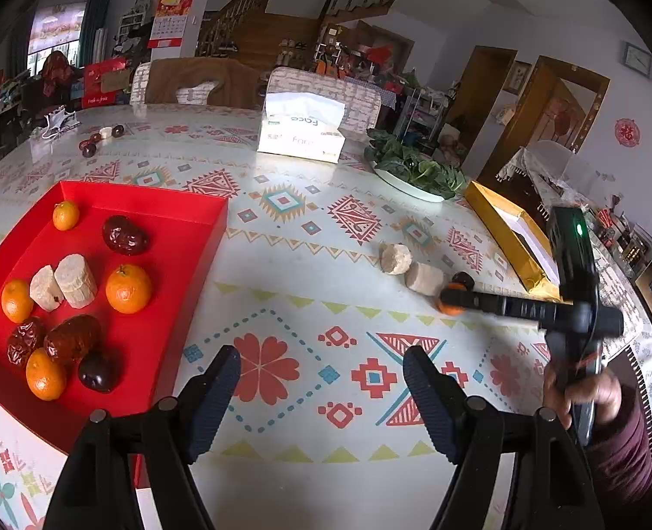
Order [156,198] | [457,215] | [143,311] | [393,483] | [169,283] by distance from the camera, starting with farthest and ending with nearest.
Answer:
[457,215] > [156,198] > [169,283] > [143,311] > [393,483]

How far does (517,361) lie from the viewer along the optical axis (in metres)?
0.234

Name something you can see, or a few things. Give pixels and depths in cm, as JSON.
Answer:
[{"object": "gold box", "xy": [510, 233], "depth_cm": 39.9}, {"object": "tissue box", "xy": [302, 131], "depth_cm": 38.2}, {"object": "red tray", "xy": [181, 211], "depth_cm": 22.8}]

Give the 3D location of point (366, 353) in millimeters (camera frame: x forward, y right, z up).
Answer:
(196, 32, -68)

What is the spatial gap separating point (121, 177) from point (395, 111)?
405.7cm

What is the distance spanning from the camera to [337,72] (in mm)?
2151

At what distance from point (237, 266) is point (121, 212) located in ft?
0.499

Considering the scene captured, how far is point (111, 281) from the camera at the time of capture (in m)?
0.137

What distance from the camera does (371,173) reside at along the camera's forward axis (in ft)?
1.501

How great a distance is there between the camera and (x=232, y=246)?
0.774 feet

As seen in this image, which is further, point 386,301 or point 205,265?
point 386,301

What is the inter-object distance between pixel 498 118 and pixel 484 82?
2.917 ft

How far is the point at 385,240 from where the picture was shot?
1.033 feet

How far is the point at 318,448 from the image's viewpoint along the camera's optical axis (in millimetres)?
136

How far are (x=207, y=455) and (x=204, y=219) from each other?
0.204 meters

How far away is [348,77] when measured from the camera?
2.289m

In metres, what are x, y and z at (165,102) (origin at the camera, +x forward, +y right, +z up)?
(0.653, -0.535, 0.558)

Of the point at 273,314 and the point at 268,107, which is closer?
the point at 273,314
